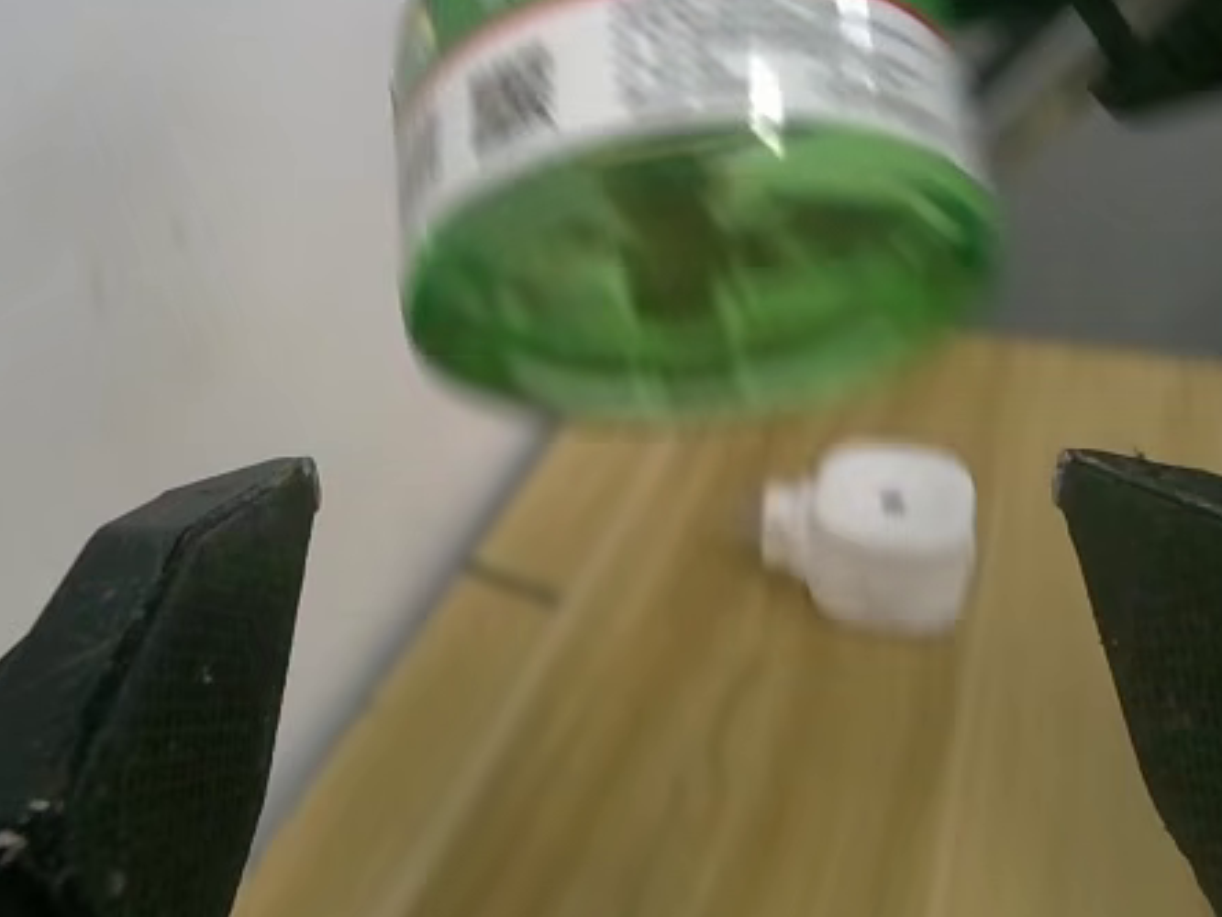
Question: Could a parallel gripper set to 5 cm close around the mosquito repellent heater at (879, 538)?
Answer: no

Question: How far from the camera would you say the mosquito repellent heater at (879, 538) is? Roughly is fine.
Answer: 14 in

